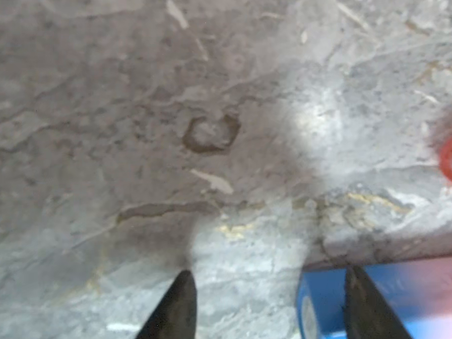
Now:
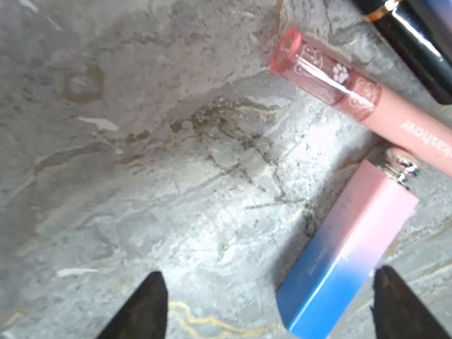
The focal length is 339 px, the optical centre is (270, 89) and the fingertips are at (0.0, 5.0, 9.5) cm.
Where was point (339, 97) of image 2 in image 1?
out of view
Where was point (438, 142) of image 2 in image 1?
out of view
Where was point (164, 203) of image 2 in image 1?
[252, 278]
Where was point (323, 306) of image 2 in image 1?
out of view
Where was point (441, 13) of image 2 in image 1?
out of view
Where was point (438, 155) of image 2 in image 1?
out of view
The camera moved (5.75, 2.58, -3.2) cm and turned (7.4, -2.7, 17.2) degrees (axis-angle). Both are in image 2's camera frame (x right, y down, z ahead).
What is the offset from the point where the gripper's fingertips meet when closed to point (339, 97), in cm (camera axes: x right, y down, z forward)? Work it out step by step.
Same point in image 1: out of view, so can't triangulate
Depth ≈ 12.3 cm
Right of the camera = (x − centre x) × depth / focal length = (339 − 270) × 12.3 / 339 = 2.5 cm
Down from the camera = (y − centre y) × depth / focal length = (97 − 89) × 12.3 / 339 = 0.3 cm
Offset = (right, down, depth) − fingertips = (2.5, 0.3, 12.3) − (0.0, 5.0, 9.5) = (2.5, -4.7, 2.8) cm
Would the fingertips close on that exact spot? no
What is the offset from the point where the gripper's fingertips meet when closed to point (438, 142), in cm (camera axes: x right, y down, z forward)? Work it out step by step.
Same point in image 1: out of view, so can't triangulate
Depth ≈ 13.6 cm
Right of the camera = (x − centre x) × depth / focal length = (438 − 270) × 13.6 / 339 = 6.7 cm
Down from the camera = (y − centre y) × depth / focal length = (142 − 89) × 13.6 / 339 = 2.1 cm
Offset = (right, down, depth) − fingertips = (6.7, 2.1, 13.6) − (0.0, 5.0, 9.5) = (6.7, -2.9, 4.1) cm
Would the fingertips close on that exact spot? no
